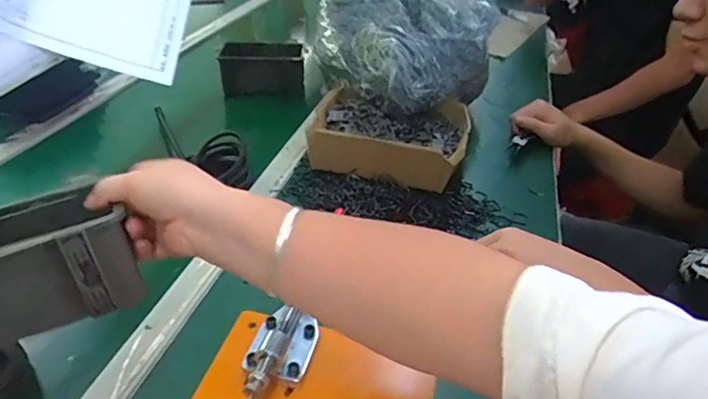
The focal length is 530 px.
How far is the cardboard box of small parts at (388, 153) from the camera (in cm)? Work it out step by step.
Opposite edges: (311, 121), (466, 151)
Real size ≈ 25.8 cm
Apparent size = √((466 − 311)² + (151 − 121)²) = 158 px
Distance = focal length × real size / apparent size = 530 × 25.8 / 158 = 86.5 cm
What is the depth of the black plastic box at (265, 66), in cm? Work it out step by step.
Opposite edges: (220, 70), (303, 70)
Real size ≈ 17.0 cm
Apparent size = 303 − 220 = 83 px
Distance = focal length × real size / apparent size = 530 × 17.0 / 83 = 108.6 cm
